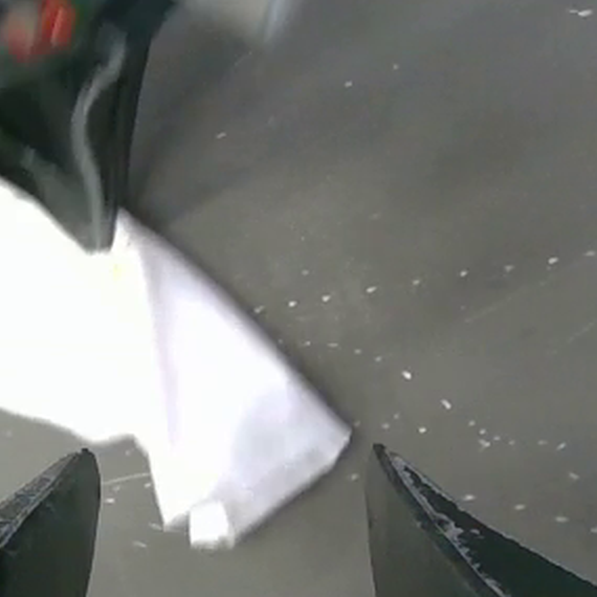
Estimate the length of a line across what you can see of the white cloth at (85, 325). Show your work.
Real span: about 8.1 cm
Edges: (37, 418), (138, 225)
Span in the image = sqrt((138 - 37)^2 + (418 - 225)^2) = 218 px
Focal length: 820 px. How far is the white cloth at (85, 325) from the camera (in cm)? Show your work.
Distance from the camera = focal length * real span / span in the image = 820 * 8.1 / 218 = 30.5 cm
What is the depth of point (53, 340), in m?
0.30
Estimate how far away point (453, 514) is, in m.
0.11
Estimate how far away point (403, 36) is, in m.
0.28
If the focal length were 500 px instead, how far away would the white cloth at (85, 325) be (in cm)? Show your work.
Distance from the camera = focal length * real span / span in the image = 500 * 8.1 / 218 = 18.6 cm
